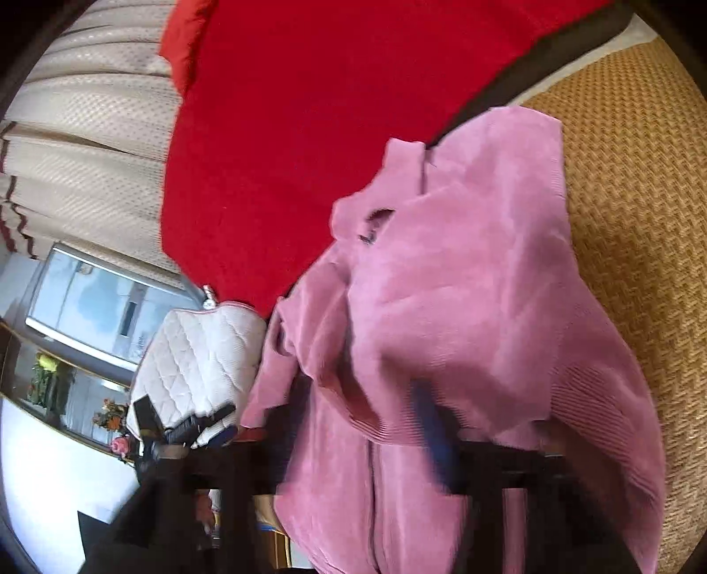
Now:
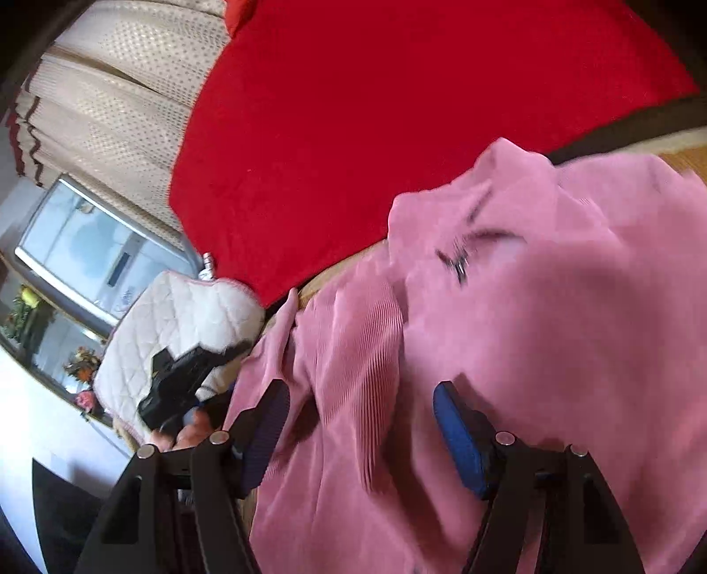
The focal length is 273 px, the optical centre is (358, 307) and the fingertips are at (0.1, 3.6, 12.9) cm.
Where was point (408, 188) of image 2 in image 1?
[345, 189]
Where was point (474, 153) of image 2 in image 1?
[383, 146]
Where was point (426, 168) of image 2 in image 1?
[353, 170]
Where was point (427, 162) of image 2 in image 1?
[353, 164]
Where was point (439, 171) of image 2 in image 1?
[363, 169]
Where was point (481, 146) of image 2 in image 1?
[386, 138]
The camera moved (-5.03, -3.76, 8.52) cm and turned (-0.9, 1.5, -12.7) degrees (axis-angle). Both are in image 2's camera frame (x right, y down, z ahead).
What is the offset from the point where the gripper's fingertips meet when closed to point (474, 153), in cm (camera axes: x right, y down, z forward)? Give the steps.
In image 1: (383, 146)
Lens distortion: too large to triangulate
Depth by eye ~ 24.2 cm
Right of the camera ~ 12.6 cm
Down from the camera ~ -16.7 cm
Offset = (right, down, depth) - fingertips = (12.6, -16.7, 24.2) - (0.1, 3.6, 12.9) = (12.5, -20.3, 11.3) cm
Between the fingers? no
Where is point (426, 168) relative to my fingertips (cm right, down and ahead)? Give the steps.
In image 1: (353, 170)
Lens distortion: too large to triangulate
Depth by eye ~ 28.2 cm
Right of the camera ~ 8.0 cm
Down from the camera ~ -16.3 cm
Offset = (right, down, depth) - fingertips = (8.0, -16.3, 28.2) - (0.1, 3.6, 12.9) = (7.9, -19.9, 15.3) cm
Between the fingers? no
